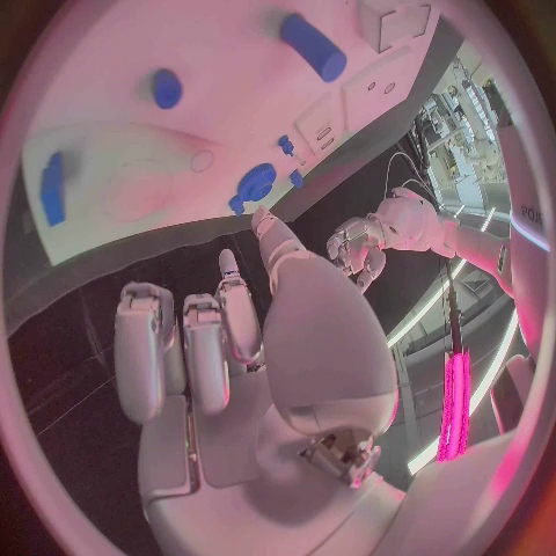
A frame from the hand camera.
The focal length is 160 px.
[request] what depth is point (218, 150) at
I need it in centimeters. Leave out the unit.
[reply] 12.3
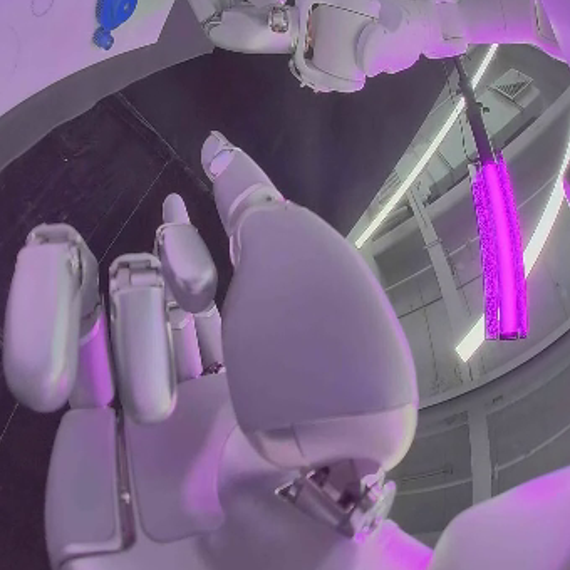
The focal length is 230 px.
[request] what depth is point (389, 222) at
I need it in centimeters. Leave out the unit.
[reply] 308.0
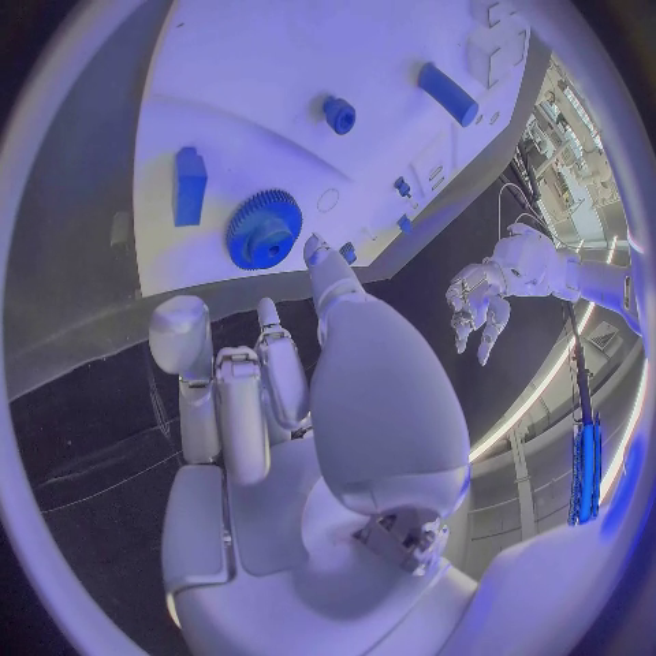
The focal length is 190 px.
[request] what depth is point (280, 171) at
I need it in centimeters. Leave out the unit.
[reply] 10.1
